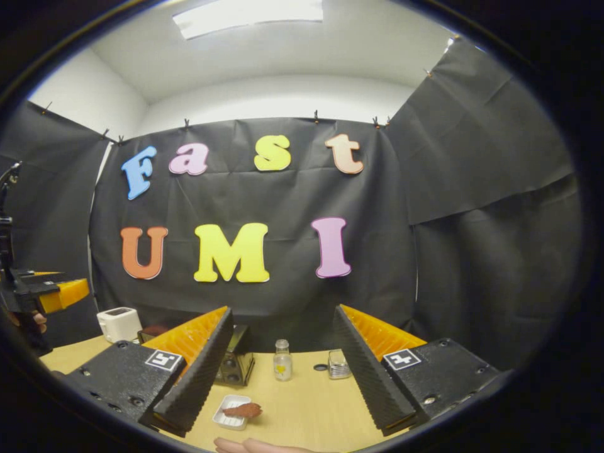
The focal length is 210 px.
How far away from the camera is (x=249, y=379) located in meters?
0.487

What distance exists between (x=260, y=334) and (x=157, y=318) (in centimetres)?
54.2

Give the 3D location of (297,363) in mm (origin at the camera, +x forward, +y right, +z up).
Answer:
(623, 3, -607)

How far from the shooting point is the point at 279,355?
49.9cm

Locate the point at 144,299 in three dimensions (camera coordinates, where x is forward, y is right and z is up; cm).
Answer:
(73.3, -79.3, -42.8)

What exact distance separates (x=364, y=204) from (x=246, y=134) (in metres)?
0.782

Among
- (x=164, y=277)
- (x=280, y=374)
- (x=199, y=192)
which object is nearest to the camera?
(x=280, y=374)

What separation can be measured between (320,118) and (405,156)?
1.916ft

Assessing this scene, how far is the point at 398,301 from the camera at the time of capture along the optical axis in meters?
0.864

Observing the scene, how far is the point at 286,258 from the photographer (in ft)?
2.913

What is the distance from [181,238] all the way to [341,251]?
763 millimetres

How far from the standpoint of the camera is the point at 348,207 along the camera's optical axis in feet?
3.136

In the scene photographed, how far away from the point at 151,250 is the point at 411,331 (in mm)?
1422

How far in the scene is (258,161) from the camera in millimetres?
992

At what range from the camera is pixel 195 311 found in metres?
0.774

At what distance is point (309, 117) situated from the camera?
3.643 ft

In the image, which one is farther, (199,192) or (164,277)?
(199,192)

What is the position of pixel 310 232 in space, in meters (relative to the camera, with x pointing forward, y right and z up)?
(0.926, 0.040, -0.031)

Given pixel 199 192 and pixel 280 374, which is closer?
pixel 280 374

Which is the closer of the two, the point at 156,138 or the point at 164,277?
the point at 164,277

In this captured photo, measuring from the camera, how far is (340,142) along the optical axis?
1.058 meters

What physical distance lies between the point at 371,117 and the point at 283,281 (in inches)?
51.21

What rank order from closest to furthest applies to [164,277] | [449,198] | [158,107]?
[449,198] → [164,277] → [158,107]
